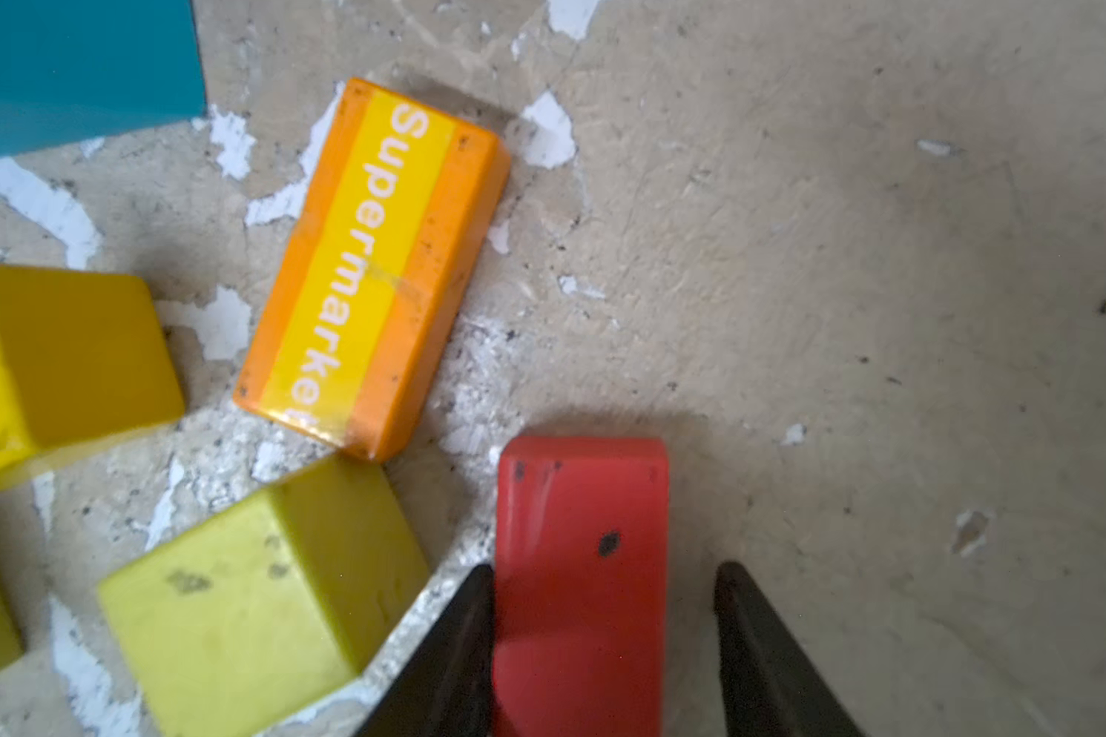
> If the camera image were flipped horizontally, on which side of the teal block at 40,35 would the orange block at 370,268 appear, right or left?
left
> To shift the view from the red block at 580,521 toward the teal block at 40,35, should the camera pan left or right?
left
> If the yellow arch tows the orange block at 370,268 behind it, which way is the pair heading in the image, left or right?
left
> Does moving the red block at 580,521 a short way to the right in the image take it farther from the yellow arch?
yes
